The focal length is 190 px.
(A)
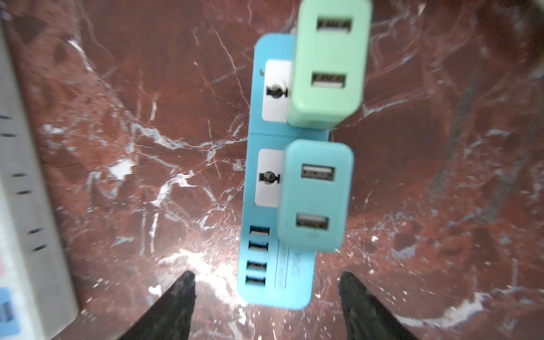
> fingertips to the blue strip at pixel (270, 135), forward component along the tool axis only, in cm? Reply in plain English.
Around 5.3 cm forward.
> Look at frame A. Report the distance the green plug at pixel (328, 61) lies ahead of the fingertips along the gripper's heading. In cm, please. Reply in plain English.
Roughly 1.7 cm.
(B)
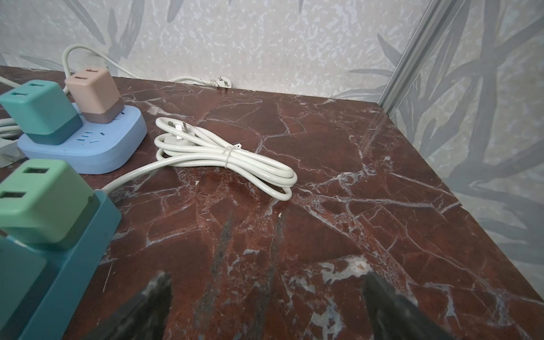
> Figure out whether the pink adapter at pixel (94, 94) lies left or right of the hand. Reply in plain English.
Going by the photo, left.
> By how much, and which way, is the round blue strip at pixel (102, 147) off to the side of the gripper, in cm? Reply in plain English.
Probably 17.0 cm to the left.
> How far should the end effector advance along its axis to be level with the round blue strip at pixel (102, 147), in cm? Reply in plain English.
About 13.4 cm.
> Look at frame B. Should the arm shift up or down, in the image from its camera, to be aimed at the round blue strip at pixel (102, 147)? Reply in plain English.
Up, in its own frame.
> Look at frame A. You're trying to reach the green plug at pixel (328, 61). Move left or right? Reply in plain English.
Hmm, right.
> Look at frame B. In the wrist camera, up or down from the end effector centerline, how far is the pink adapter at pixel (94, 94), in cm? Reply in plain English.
Around 6.4 cm up, I think.
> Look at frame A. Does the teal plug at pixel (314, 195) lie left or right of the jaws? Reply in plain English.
From what I can see, right.
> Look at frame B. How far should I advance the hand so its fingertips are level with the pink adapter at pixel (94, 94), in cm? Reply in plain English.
The pink adapter at pixel (94, 94) is 15.9 cm ahead.
